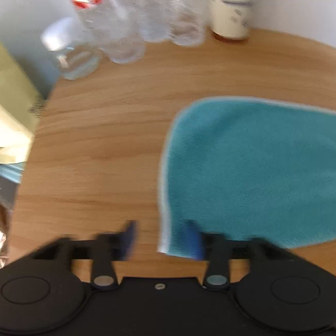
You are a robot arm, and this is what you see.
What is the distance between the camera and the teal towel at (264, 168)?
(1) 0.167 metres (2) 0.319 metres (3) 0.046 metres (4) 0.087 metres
1
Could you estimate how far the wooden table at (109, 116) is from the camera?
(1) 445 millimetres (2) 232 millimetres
2
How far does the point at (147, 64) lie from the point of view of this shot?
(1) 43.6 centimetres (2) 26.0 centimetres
2
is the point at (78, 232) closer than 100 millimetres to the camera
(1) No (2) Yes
1
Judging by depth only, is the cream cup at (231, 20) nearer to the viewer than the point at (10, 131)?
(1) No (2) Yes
2
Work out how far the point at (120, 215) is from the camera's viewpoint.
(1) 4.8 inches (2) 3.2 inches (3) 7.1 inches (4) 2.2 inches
3
